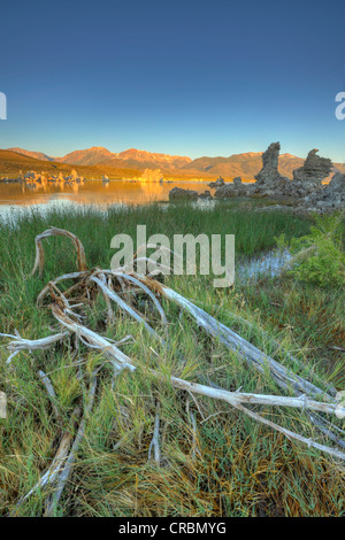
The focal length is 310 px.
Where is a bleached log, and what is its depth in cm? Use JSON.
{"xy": [54, 463], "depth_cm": 126.8}
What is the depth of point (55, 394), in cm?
153.2
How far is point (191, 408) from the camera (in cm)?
148.6
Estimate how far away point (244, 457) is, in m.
1.318
